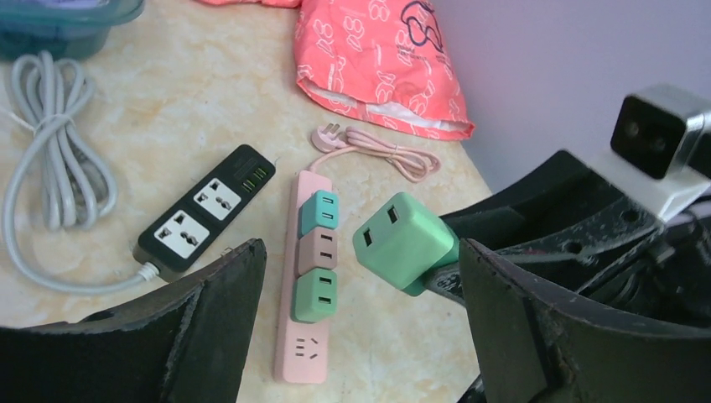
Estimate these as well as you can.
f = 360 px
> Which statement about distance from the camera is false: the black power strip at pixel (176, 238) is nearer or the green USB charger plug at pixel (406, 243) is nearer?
the black power strip is nearer
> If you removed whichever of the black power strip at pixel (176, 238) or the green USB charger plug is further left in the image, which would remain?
the green USB charger plug
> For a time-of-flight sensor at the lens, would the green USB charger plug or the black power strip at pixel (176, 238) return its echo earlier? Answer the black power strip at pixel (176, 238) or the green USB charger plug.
the green USB charger plug
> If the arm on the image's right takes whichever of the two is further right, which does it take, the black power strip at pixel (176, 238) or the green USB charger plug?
the green USB charger plug
